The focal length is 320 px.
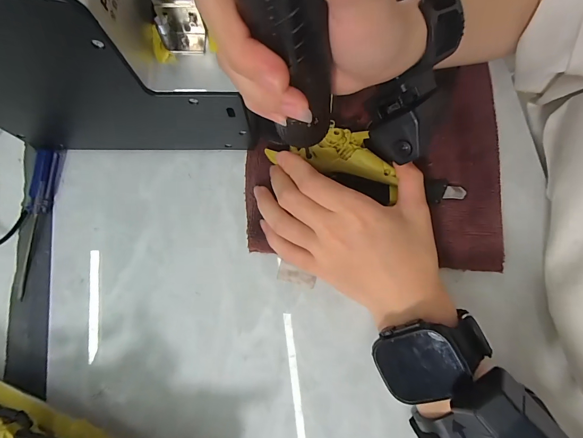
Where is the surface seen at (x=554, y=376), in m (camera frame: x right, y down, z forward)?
(0.186, 0.111, 0.228)

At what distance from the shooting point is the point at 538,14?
0.689 feet

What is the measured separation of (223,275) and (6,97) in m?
0.196

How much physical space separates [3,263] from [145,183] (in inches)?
4.89

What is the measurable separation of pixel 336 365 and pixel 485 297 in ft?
0.401

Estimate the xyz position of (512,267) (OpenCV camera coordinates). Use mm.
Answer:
(168, 37, 245)

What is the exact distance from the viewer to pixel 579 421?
0.222 metres

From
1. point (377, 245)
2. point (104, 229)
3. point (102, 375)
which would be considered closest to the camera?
point (377, 245)

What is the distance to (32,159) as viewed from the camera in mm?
275

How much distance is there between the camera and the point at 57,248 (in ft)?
0.843

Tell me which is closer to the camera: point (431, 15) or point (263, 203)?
point (431, 15)

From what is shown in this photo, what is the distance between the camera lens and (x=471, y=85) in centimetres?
27.3

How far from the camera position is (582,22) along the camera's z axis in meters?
0.195

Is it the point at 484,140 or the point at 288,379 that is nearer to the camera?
the point at 288,379

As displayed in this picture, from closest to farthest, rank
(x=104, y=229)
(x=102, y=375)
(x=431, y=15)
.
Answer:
(x=431, y=15), (x=102, y=375), (x=104, y=229)

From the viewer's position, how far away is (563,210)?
0.722 ft

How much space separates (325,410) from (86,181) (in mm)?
258

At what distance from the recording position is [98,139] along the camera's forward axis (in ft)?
0.855

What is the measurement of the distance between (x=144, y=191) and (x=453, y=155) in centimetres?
25.5

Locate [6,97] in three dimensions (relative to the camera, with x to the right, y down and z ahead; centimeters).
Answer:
(-19.8, -8.4, 22.4)

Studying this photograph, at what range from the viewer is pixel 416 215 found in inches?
8.56

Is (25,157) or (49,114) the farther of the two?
(25,157)

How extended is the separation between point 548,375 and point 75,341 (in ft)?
1.125
